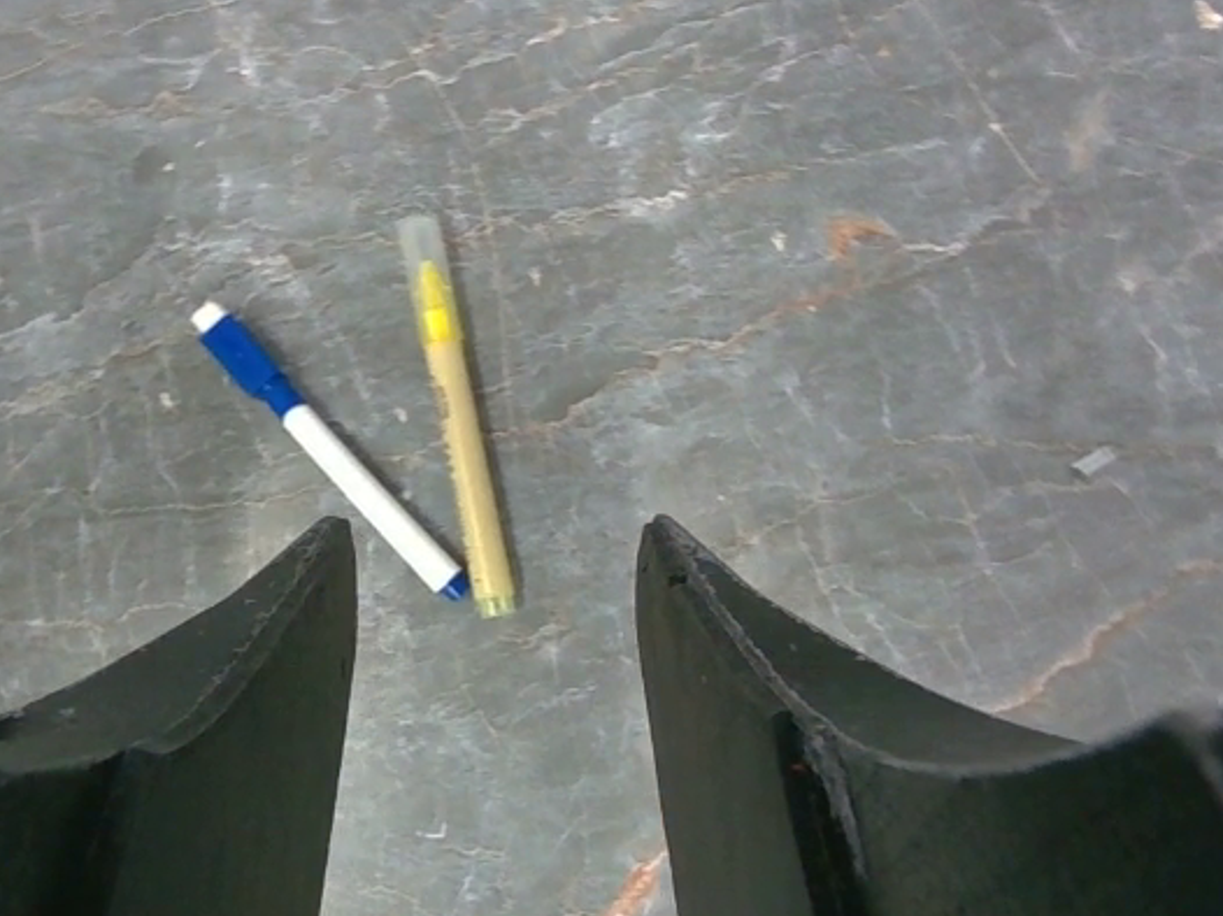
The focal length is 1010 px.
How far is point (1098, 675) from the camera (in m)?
0.276
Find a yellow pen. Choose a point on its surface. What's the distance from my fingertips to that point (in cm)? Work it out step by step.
Where the fingertips would meet: at (495, 537), depth ~ 15.0 cm
Yellow pen: at (440, 326), depth ~ 29.3 cm
Forward = object depth - fingertip depth = 29.3 - 15.0 = 14.3 cm
Right of the fingertips ~ -1.8 cm
Down from the fingertips ~ -4.5 cm
Total distance = sqrt(forward**2 + right**2 + down**2) = sqrt(14.3**2 + (-1.8)**2 + (-4.5)**2) = 15.1 cm
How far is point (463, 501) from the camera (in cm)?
28.6
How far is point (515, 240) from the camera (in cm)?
30.3
